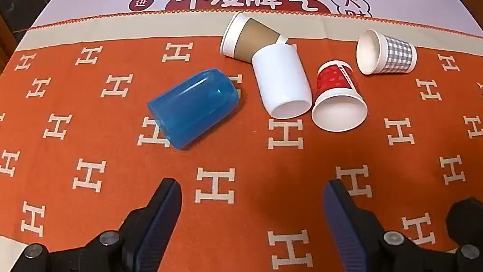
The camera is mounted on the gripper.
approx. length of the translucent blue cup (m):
0.107
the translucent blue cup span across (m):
0.067
